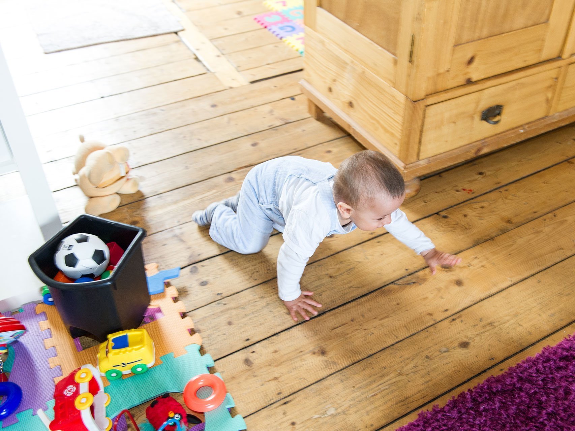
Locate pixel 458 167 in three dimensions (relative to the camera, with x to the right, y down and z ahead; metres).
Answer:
(0.58, -0.16, 1.79)

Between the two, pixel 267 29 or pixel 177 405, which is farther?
pixel 267 29

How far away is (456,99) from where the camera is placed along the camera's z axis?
4.89ft

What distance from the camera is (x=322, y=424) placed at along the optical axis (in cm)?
108

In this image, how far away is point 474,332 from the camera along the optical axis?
1.26m

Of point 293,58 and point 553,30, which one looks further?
point 293,58

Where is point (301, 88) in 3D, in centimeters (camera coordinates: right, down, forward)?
(5, -48, 199)

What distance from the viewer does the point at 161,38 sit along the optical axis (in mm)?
2574

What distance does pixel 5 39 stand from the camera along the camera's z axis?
2.56 m

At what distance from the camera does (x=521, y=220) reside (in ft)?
5.14

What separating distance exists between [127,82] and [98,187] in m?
0.81

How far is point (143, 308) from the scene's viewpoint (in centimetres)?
127

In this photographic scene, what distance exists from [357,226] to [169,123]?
1095 millimetres

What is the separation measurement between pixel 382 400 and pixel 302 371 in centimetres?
18

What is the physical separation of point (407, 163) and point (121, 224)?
2.72 feet

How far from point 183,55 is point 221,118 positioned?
58cm

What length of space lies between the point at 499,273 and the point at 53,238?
3.64 feet

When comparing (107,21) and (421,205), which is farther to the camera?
(107,21)

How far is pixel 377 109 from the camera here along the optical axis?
1.59 metres

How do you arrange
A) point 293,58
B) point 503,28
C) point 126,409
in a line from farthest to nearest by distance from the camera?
1. point 293,58
2. point 503,28
3. point 126,409

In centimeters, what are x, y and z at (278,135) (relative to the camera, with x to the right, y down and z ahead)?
(-3, -29, 194)

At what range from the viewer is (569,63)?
5.30ft

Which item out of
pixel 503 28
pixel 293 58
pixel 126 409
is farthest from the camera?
pixel 293 58
